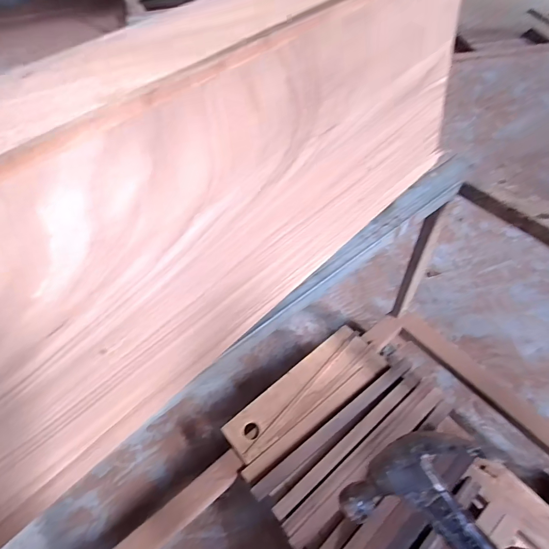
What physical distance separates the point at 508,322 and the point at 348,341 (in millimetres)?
595

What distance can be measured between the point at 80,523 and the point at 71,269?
1.027m

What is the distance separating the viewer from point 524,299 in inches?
56.14

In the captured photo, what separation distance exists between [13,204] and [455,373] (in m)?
1.079

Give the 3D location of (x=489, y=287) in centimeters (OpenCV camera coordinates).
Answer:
(83.7, 4.9, 146.4)

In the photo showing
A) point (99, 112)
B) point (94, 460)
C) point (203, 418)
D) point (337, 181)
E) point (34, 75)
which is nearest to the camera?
point (34, 75)

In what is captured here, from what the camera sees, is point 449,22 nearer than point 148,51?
No

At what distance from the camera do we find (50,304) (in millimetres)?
313

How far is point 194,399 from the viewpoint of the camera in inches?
46.66

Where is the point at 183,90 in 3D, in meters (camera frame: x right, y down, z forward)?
(-0.075, -0.151, 0.309)

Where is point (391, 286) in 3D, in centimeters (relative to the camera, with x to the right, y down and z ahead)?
(41.2, 4.1, 132.9)

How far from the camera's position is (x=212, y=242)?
405 mm

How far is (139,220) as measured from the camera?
1.102ft

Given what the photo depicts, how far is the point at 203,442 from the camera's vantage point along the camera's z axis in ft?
3.679

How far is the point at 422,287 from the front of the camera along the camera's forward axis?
1345 mm

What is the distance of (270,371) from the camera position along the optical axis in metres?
1.232

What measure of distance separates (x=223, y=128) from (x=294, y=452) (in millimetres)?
779

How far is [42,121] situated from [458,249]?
1449mm

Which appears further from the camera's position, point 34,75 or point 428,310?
point 428,310

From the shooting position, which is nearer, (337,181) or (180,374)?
(180,374)

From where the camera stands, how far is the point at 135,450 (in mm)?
1098

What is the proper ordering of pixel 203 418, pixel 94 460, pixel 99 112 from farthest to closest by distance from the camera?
pixel 203 418 → pixel 94 460 → pixel 99 112

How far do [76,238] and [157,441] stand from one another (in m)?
0.986
